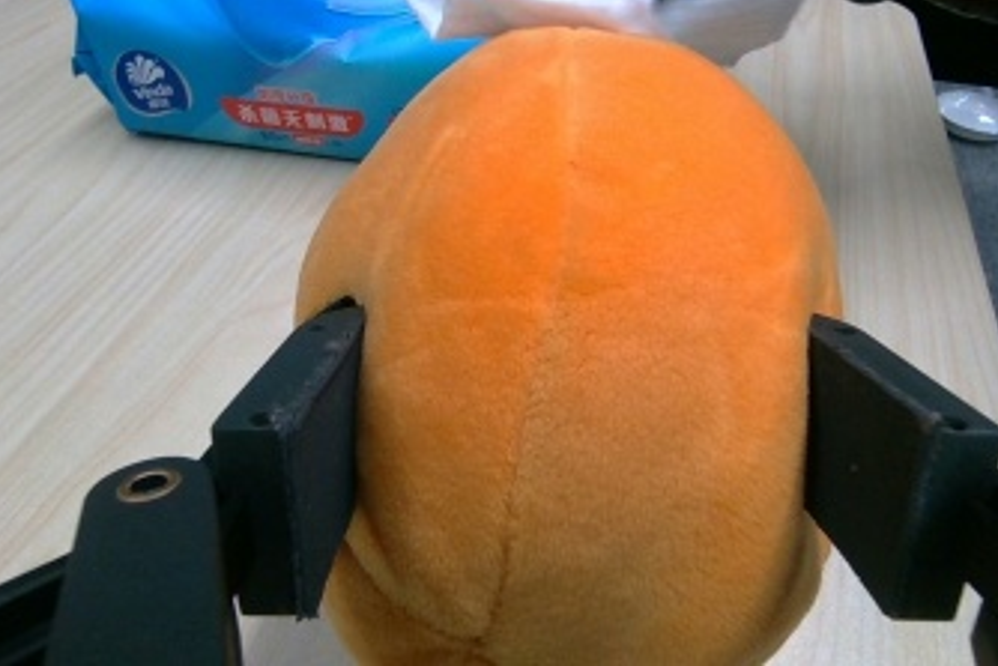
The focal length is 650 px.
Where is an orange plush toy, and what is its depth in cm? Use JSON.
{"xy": [572, 237], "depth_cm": 7.8}
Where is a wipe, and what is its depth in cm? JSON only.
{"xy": [727, 10], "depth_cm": 14.3}
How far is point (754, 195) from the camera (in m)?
0.086
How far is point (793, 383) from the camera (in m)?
0.082
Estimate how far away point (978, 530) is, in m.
0.067
